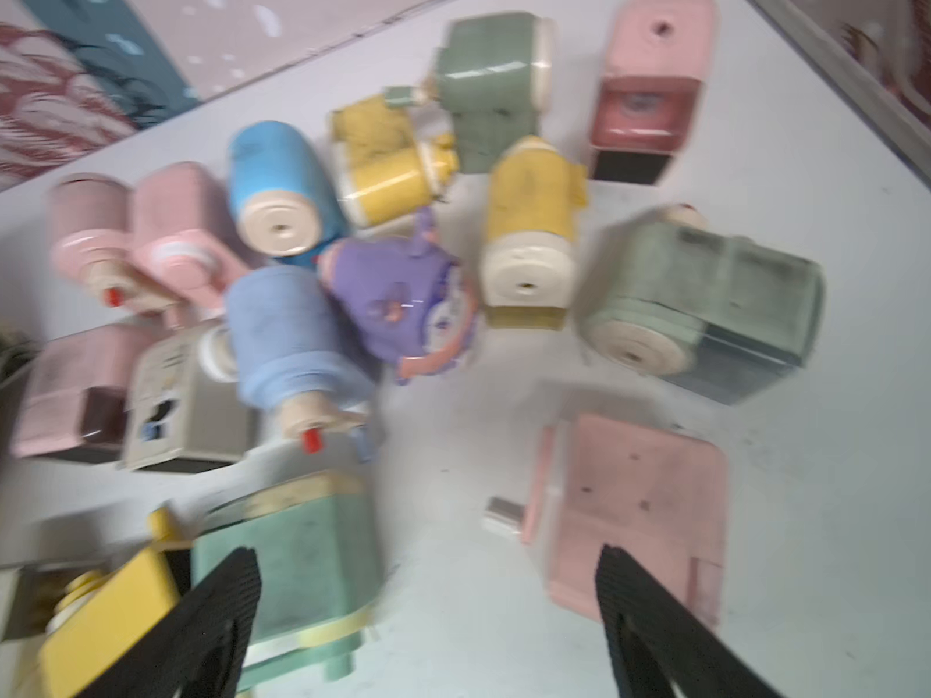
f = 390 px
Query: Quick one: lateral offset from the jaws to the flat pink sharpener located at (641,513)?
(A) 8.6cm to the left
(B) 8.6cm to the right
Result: (B)
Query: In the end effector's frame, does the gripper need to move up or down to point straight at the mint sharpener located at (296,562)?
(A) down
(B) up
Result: (A)
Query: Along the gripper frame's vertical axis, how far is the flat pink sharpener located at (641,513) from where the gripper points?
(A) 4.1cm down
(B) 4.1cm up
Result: (A)
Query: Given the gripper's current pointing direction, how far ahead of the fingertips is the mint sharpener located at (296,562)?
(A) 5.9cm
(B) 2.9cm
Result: (A)
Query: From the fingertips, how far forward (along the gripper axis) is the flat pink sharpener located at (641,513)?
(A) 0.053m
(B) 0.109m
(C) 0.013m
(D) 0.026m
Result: (A)
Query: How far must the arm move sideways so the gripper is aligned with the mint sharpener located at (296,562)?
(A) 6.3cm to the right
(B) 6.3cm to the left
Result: (B)
